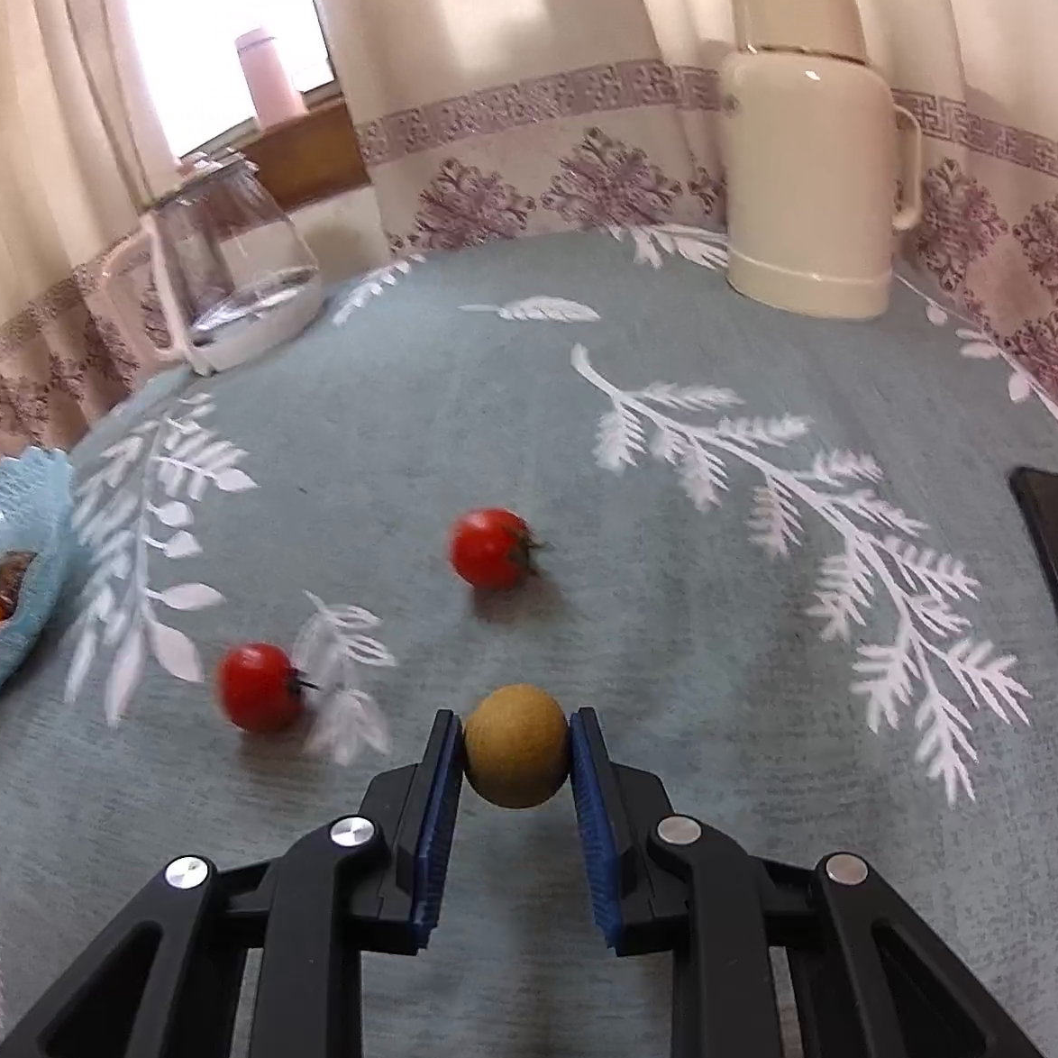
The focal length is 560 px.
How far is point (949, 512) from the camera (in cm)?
16.8
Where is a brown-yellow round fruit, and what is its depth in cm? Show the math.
Pixel: (517, 740)
Edges: (467, 749), (567, 743)
Size in the image = sqrt((567 - 467)^2 + (749 - 743)^2) = 100 px
Real size: about 2.1 cm
Distance from the camera = focal length * real size / size in the image = 560 * 2.1 / 100 = 11.8 cm
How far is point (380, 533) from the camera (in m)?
0.223
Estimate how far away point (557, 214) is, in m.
0.501
